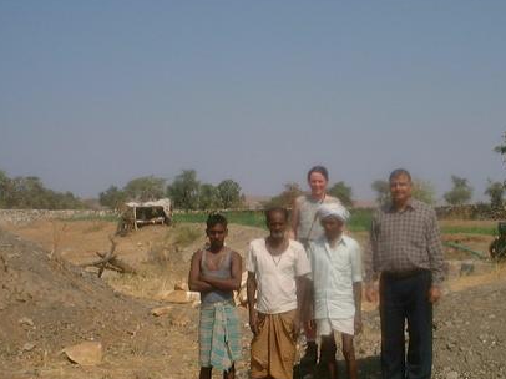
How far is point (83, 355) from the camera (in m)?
6.76
